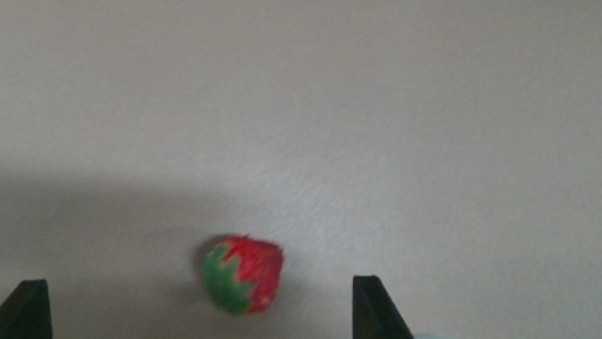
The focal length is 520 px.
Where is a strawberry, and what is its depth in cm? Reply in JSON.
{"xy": [244, 274], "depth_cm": 20.2}
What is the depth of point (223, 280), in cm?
20.3
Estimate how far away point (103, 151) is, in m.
0.231
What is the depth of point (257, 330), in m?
0.219
